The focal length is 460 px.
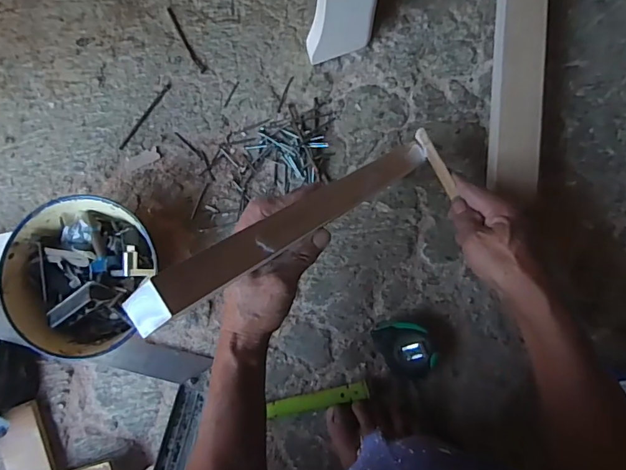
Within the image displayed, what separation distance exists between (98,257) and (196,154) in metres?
0.18

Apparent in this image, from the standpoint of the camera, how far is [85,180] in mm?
595

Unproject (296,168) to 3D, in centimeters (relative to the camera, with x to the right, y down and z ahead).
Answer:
(-2.4, -8.3, 58.6)

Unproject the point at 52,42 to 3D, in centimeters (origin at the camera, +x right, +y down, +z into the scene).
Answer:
(-35.9, -26.2, 60.9)

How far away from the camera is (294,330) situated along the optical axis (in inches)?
22.58

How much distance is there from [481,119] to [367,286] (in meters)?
0.25

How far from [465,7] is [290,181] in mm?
313

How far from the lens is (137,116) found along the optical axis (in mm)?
601

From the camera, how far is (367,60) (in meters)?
0.61

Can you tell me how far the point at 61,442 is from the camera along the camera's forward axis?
21.97 inches

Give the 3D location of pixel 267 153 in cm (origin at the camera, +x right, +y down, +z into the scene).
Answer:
(-6.2, -10.5, 59.6)

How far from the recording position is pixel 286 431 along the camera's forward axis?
0.57 metres

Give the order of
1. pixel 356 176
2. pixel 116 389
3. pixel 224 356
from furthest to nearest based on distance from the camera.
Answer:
pixel 116 389 > pixel 356 176 > pixel 224 356

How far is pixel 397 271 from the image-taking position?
0.58 meters

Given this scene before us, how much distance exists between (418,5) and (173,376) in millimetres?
567

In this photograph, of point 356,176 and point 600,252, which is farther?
point 600,252

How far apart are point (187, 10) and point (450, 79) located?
355mm

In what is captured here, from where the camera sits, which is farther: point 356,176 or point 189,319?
point 189,319

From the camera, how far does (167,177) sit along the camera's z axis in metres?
0.59

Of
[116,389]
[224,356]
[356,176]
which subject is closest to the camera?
[224,356]

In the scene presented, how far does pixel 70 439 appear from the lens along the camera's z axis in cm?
56.0

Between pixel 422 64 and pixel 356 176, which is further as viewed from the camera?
pixel 422 64

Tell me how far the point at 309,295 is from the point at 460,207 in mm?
208
